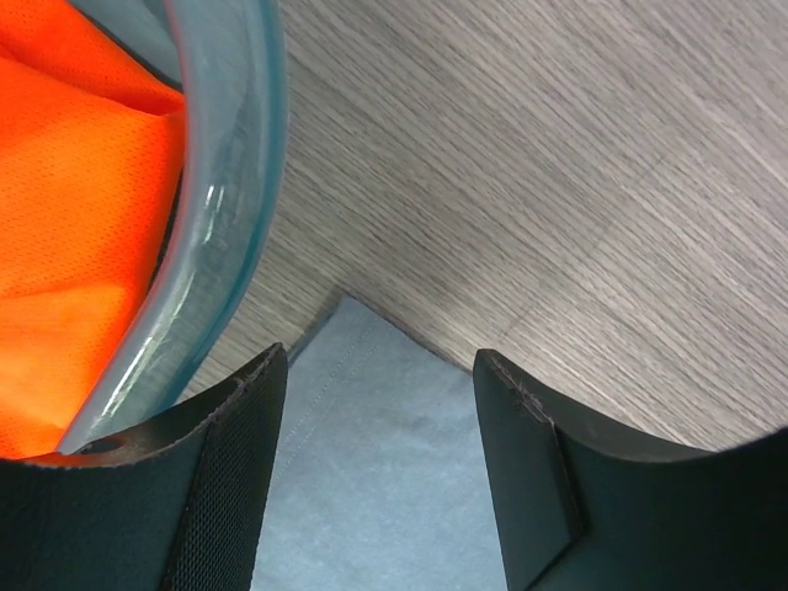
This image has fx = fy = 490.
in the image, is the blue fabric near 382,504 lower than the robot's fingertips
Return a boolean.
True.
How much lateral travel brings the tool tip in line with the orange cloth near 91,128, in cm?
With respect to the gripper tips, the lateral displacement of the orange cloth near 91,128 is 6.8 cm left.
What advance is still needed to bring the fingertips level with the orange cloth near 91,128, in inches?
For the fingertips to be even with the orange cloth near 91,128, the arm must advance 0.9 in.
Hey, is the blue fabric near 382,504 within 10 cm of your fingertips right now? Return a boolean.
True
